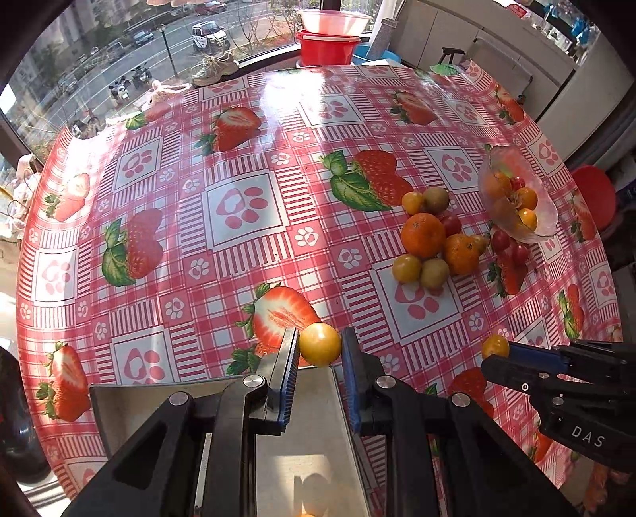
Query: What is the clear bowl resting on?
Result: The strawberry-print tablecloth
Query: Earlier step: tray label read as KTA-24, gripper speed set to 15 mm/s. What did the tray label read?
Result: KTA-24
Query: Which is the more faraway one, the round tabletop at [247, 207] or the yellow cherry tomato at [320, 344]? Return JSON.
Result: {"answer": "round tabletop"}
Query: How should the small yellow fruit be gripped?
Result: Close the jaws slowly and with light force so its skin doesn't get crushed or split.
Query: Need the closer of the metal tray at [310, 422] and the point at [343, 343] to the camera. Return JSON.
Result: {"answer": "point at [343, 343]"}
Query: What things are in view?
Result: A round table with a strawberry-print cloth, assorted small fruits, a clear bowl, a metal tray, stacked basins, a shoe and black grippers are in view.
